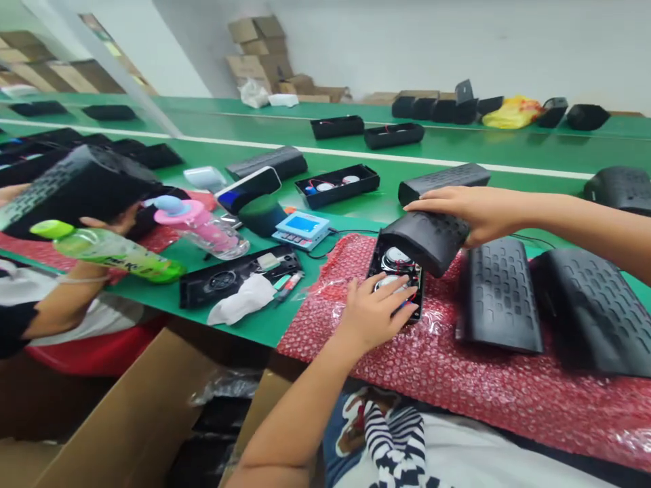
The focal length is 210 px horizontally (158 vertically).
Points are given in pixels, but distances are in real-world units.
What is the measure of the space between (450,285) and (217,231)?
47.2cm

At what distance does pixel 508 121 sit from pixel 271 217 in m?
1.117

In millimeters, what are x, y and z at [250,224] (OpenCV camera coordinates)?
(-154, -55, 519)

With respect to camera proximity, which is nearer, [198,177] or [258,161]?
[198,177]

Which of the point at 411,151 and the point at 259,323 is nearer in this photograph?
the point at 259,323

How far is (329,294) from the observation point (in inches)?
16.28

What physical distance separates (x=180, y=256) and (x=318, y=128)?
0.899 metres

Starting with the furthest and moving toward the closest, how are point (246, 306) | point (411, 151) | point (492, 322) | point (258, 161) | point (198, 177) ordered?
point (411, 151), point (258, 161), point (198, 177), point (246, 306), point (492, 322)

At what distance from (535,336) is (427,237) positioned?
219mm

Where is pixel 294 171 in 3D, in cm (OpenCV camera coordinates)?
(-9.1, -32.2, 76.3)

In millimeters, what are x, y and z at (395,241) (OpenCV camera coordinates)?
(74, -3, 213)

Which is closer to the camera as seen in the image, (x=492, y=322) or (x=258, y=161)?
(x=492, y=322)

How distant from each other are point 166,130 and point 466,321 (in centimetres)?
156.9

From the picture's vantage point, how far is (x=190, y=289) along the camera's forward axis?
1.628 feet

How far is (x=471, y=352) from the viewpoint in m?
0.282

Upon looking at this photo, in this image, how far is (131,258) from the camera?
466 mm

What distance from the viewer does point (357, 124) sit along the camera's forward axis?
3.154ft

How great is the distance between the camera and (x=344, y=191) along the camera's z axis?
0.604 metres

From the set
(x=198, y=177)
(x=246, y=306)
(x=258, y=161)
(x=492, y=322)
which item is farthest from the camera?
(x=258, y=161)

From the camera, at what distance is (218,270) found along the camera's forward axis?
50.9 centimetres

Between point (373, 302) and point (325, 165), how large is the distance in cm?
68.5

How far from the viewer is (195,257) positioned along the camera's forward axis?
0.568 m

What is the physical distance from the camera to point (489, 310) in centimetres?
23.9
